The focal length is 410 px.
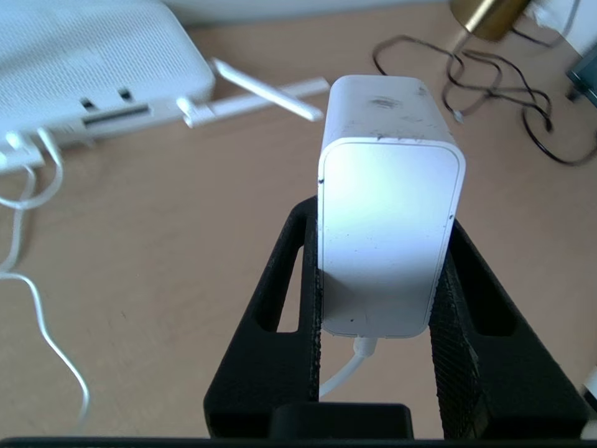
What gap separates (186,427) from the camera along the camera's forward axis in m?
0.30

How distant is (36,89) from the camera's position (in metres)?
0.35

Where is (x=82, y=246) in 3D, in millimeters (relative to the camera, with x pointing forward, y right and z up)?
(343, -175, -18)

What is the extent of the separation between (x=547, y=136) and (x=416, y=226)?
2.300ft

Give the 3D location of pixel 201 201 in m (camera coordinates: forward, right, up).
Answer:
(0.399, -0.092, 0.021)

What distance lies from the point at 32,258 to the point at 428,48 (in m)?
0.63

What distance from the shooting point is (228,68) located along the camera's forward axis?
18.49 inches

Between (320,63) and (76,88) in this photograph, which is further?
(320,63)

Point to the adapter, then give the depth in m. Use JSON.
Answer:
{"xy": [388, 205], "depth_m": 0.091}

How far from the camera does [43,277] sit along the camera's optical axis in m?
0.32

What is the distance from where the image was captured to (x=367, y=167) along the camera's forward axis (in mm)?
87

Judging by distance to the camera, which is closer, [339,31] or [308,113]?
[308,113]

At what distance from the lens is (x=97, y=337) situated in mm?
314

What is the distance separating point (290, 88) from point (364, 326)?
17.65 inches

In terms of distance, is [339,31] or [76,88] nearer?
[76,88]

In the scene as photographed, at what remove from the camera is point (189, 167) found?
41.2 centimetres

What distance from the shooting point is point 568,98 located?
0.73 meters

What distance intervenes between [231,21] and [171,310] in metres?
0.39
